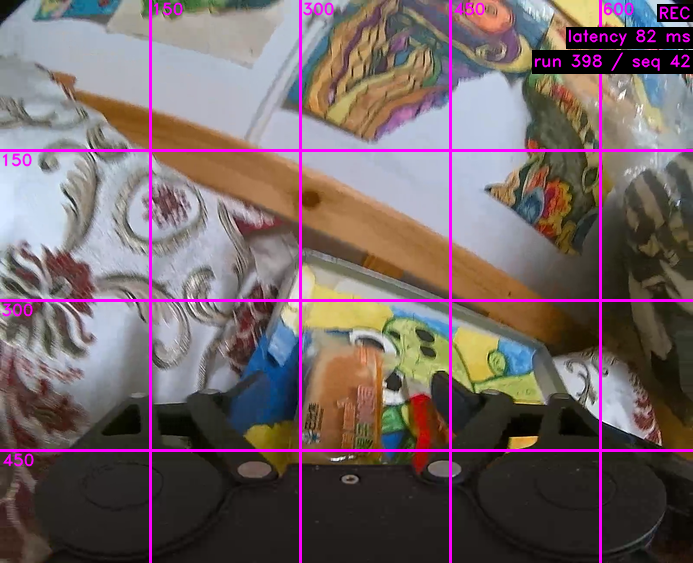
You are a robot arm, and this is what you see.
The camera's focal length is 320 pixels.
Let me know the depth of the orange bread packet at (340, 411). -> 18 centimeters
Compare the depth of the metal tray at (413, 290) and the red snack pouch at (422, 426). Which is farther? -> The metal tray
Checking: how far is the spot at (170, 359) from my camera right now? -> 16 centimeters
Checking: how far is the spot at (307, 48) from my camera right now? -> 30 centimeters
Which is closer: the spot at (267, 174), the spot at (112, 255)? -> The spot at (112, 255)
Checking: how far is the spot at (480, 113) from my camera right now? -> 36 centimeters
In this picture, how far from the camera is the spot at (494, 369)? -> 36 centimeters
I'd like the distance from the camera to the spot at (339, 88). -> 33 centimeters
